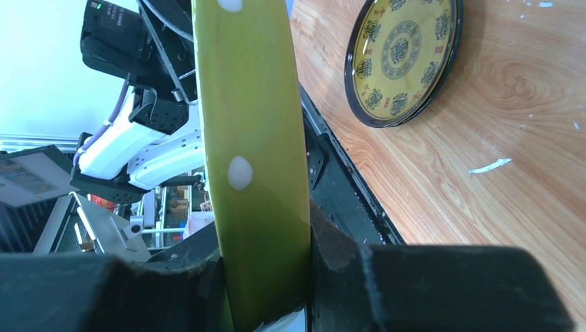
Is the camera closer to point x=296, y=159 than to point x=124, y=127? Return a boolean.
true
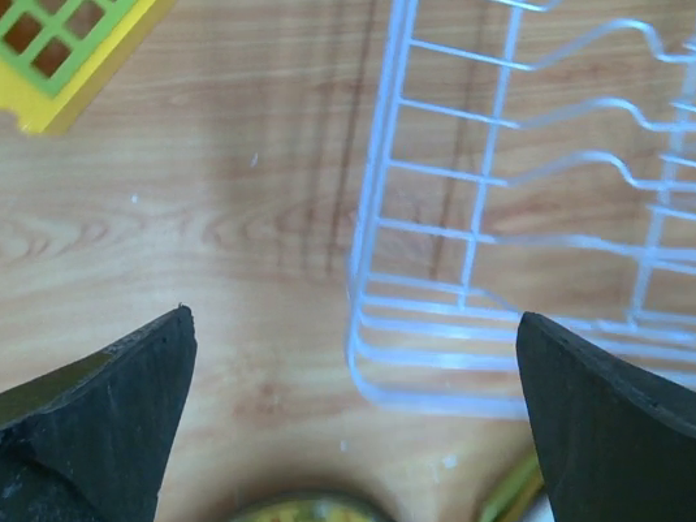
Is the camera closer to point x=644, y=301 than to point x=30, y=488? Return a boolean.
false
